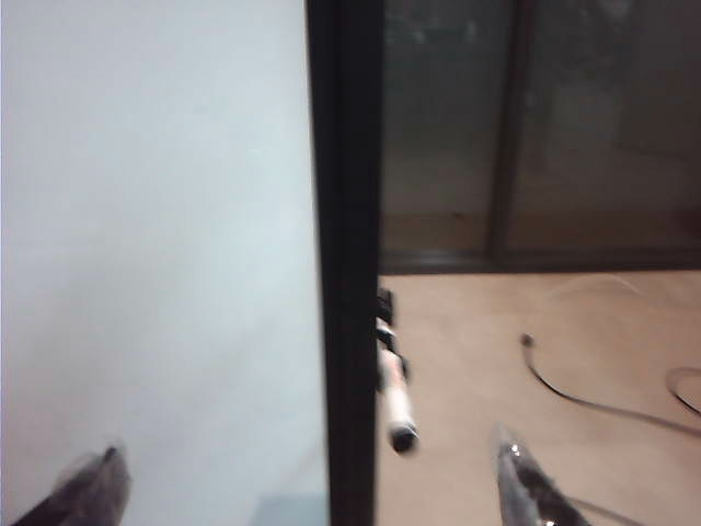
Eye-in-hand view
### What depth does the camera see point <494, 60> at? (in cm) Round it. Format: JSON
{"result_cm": 183}

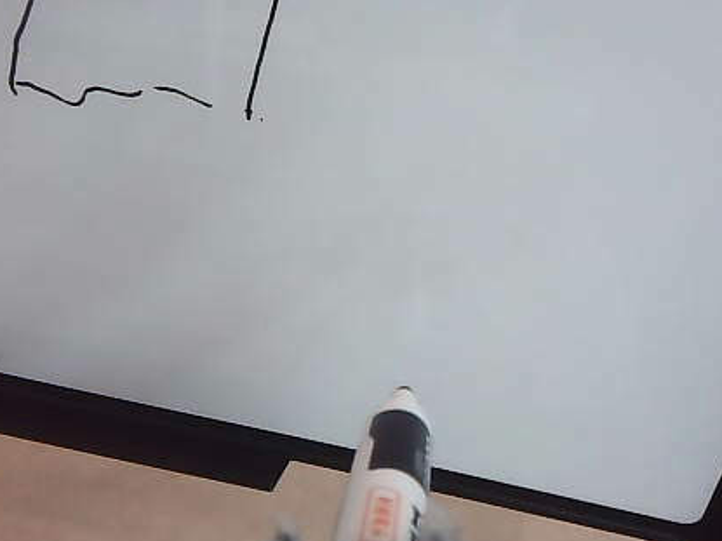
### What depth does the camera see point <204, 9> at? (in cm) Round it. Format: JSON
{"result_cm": 32}

